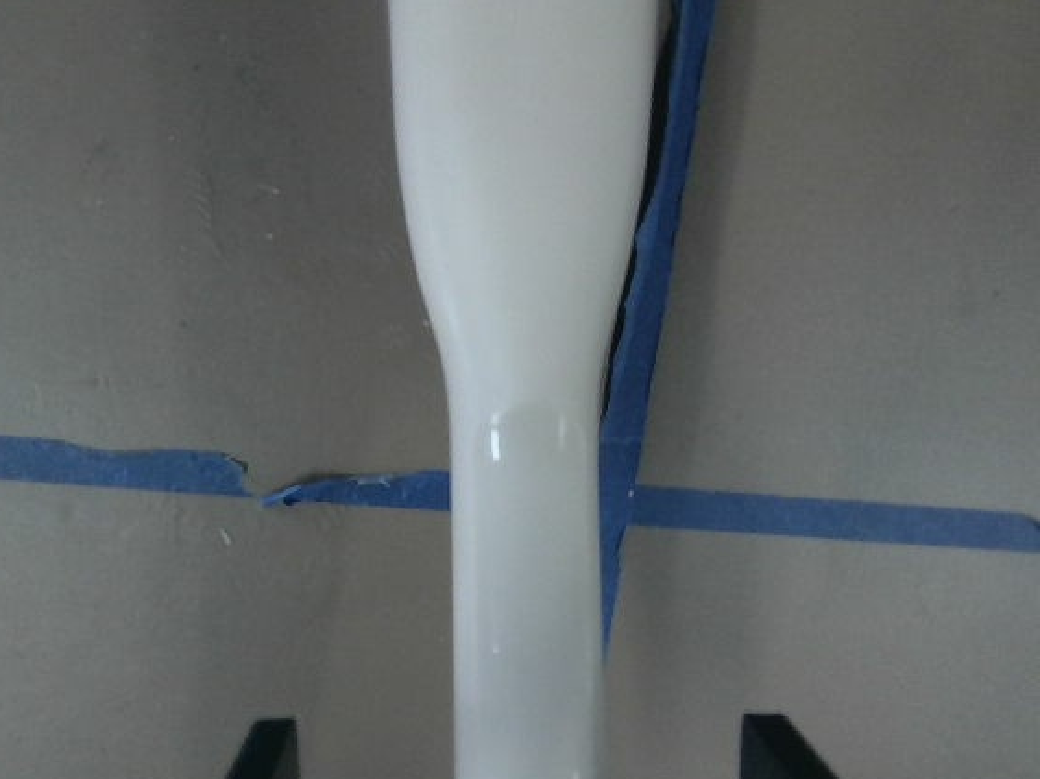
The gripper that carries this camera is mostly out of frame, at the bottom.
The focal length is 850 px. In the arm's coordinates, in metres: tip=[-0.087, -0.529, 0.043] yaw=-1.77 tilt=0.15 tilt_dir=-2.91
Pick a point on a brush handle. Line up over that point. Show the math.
Brush handle: at (520, 87)
Spot straight below the gripper: (491, 639)
Error right in the picture: about -0.002 m
Error up in the picture: about 0.114 m
Picture right, in the arm's axes = (cos(yaw), sin(yaw)) = (cos(-1.77), sin(-1.77)) = (-0.198, -0.980)
Picture up, in the arm's axes = (-sin(yaw), cos(yaw)) = (0.980, -0.198)
Move = error right * picture right + error up * picture up = -0.002 * (-0.198, -0.980) + 0.114 * (0.980, -0.198) = (0.112, -0.021) m
Goal = tip + move = (-0.087, -0.529) + (0.112, -0.021) = (0.025, -0.550) m
Distance to move = sqrt(0.112^2 + (-0.021)^2) = 0.114 m
Already lined up (within 0.02 m)? 0.114 >= 0.02, so no
